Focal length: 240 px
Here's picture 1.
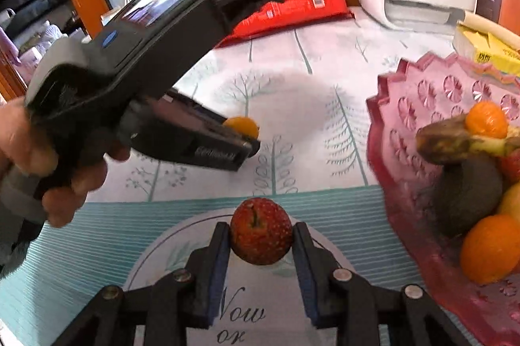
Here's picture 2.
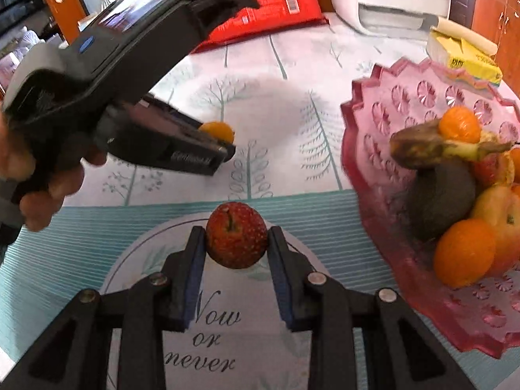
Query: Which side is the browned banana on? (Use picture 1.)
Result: right
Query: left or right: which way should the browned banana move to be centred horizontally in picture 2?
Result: left
